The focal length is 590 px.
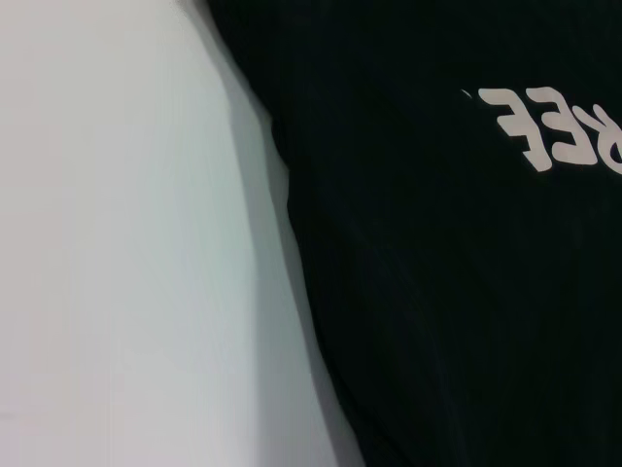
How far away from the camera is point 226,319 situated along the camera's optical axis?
0.660 ft

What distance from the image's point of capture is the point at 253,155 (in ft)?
0.773

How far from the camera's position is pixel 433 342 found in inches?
8.40

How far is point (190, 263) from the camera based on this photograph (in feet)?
0.668

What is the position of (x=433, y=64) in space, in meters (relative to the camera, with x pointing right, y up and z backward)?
(0.067, 0.089, -0.307)

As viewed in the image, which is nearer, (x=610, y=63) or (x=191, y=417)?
(x=191, y=417)

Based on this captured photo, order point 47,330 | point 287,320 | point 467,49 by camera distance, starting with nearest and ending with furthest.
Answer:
1. point 47,330
2. point 287,320
3. point 467,49

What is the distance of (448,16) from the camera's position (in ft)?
1.091

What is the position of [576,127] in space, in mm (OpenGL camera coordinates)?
(156, 62, -342)

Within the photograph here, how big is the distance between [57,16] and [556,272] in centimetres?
23.5

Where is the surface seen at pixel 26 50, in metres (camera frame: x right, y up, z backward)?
(-0.097, 0.065, -0.208)

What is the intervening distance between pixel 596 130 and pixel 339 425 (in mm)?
251

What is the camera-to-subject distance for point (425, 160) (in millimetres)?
264

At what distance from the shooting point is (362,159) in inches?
9.60

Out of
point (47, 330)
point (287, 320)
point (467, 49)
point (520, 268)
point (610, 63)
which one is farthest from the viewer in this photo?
point (610, 63)

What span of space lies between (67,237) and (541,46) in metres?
0.305

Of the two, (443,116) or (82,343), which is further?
(443,116)

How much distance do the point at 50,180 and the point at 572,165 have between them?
0.864 feet

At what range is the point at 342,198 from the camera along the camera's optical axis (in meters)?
0.227

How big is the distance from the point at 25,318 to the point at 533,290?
0.659ft

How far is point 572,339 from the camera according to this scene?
0.860 ft

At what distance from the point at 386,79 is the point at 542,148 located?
10.1cm

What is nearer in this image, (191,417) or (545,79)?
(191,417)
